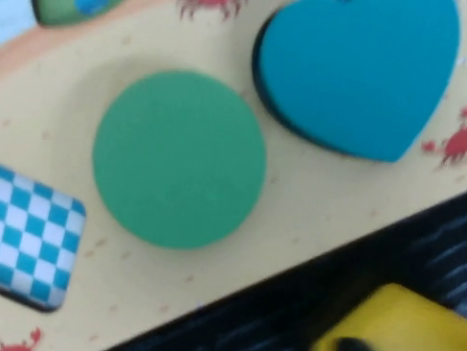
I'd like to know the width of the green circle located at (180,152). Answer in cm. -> 3.2 cm.
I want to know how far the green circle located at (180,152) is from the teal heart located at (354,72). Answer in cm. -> 3.6 cm.
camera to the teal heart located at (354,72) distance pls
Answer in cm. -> 10.9 cm.
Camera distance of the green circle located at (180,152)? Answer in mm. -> 110 mm.
